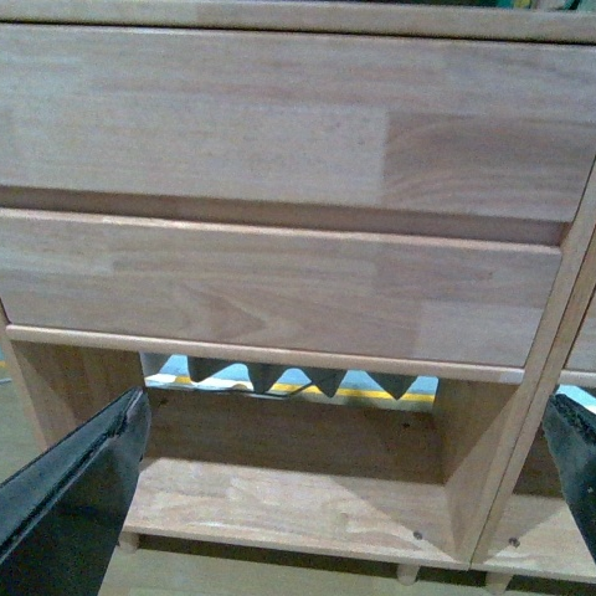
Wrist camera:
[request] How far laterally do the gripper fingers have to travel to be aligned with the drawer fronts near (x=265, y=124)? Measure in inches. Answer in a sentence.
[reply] Measured left/right from the fingertips, the drawer fronts near (x=265, y=124) sits 1.5 inches to the left.
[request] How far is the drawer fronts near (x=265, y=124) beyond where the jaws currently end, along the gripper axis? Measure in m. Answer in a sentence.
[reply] Ignoring sideways offset, the drawer fronts near (x=265, y=124) is ahead of the fingertips along the gripper's axis by 0.337 metres.
